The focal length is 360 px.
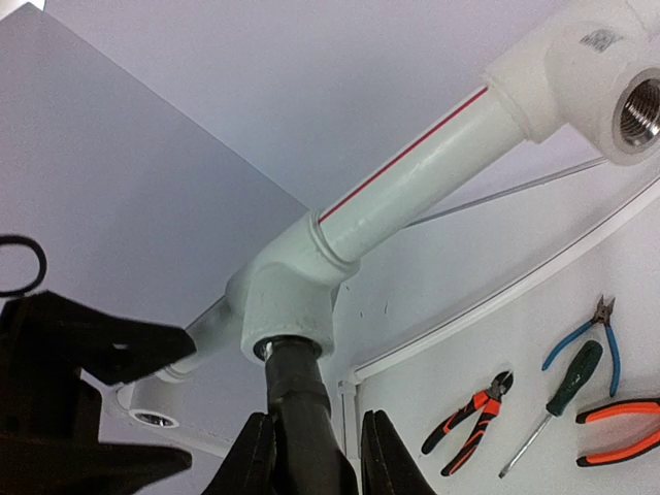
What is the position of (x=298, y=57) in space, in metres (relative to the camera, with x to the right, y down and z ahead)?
(-0.038, -0.299, 0.499)

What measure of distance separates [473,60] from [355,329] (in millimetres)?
527

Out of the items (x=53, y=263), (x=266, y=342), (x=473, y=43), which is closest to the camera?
(x=266, y=342)

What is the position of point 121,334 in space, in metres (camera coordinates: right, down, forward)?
(-0.086, 0.037, 0.131)

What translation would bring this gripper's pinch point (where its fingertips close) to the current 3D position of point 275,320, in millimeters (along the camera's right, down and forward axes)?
(-17, -25, 36)

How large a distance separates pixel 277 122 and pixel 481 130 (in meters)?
0.560

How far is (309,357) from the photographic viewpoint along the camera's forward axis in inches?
4.75

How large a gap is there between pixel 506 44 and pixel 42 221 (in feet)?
2.418

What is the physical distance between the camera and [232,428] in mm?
572

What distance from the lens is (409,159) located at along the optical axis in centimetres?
13.4

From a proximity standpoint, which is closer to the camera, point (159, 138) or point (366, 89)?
point (366, 89)

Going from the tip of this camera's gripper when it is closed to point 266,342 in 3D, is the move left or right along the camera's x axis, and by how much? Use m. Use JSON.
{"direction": "left", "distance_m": 0.021}

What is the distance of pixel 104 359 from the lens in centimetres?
15.0

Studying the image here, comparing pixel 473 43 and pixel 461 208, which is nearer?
pixel 473 43

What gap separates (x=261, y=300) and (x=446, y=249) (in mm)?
547

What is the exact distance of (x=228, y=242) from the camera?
67.0cm

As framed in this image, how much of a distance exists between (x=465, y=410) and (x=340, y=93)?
1.679 ft

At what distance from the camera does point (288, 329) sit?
127mm

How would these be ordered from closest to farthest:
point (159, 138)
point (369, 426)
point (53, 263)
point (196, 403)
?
point (369, 426) → point (53, 263) → point (196, 403) → point (159, 138)

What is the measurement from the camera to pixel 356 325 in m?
0.697

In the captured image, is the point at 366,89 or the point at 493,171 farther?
the point at 493,171

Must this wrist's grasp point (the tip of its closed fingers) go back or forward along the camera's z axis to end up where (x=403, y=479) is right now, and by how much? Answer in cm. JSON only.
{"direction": "back", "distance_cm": 3.3}

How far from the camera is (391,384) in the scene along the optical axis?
1.804ft

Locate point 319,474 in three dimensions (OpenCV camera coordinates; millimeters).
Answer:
(-1, 50, 68)

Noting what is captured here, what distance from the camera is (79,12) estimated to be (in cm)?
47.0

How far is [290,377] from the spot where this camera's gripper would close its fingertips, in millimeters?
19

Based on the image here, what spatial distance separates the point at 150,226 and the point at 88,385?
46.7cm
